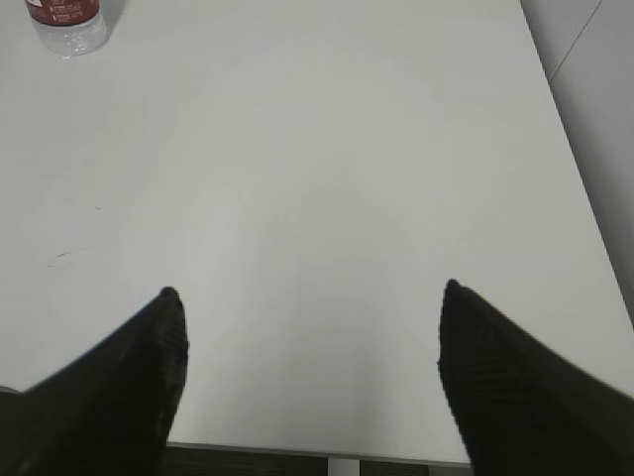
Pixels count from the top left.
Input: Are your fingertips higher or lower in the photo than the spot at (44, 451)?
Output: The fingertips are higher in the photo.
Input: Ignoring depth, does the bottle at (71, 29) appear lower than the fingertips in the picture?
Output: No.
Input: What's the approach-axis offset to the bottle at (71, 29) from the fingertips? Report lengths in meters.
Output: Approximately 0.391 meters.
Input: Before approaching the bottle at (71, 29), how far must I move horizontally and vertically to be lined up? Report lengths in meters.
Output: Just 0.216 meters left and 0.046 meters up.
